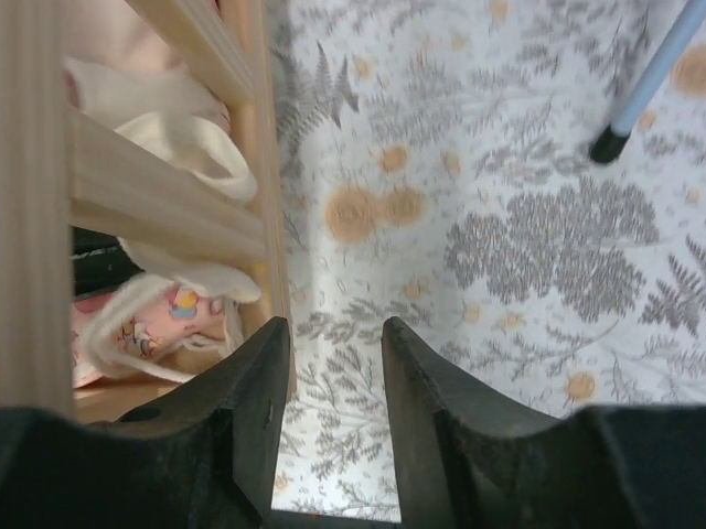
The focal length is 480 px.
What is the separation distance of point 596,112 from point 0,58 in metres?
0.382

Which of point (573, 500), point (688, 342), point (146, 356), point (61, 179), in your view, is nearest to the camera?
point (573, 500)

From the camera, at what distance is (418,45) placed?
39.1 cm

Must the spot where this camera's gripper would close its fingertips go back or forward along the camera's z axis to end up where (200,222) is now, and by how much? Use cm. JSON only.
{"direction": "forward", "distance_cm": 2.8}

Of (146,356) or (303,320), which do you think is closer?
(146,356)

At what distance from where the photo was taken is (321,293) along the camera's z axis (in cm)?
38.1

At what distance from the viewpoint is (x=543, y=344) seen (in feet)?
1.171

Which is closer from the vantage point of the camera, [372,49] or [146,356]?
[146,356]

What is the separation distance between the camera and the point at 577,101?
0.370 m

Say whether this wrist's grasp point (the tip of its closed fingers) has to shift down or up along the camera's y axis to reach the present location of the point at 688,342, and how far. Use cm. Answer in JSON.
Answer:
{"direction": "down", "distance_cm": 3.6}

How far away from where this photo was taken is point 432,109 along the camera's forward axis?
38.4 cm

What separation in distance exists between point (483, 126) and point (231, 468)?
1.173 ft

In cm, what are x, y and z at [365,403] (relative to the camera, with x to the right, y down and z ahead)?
(0.9, 10.8, 36.9)

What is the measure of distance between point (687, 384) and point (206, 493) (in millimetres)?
386

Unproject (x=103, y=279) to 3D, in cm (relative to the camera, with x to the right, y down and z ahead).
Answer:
(-12.4, 0.7, 23.1)

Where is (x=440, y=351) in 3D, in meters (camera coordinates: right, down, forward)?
(0.066, 0.066, 0.366)

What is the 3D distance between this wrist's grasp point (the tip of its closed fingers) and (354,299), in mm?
229

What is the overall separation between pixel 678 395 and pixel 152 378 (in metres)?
0.355

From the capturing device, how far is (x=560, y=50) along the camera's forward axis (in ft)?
1.233

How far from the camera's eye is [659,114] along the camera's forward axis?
1.189 ft

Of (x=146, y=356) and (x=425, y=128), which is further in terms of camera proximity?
(x=425, y=128)

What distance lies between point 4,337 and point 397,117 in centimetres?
34.2

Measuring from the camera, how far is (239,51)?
0.262m

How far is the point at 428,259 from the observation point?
0.373 metres

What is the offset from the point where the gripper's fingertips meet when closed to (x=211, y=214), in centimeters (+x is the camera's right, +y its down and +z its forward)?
(-5.0, -4.0, 3.7)

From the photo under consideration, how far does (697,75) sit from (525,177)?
145 millimetres

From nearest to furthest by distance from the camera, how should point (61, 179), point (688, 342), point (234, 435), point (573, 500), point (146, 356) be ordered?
point (573, 500) < point (234, 435) < point (61, 179) < point (146, 356) < point (688, 342)
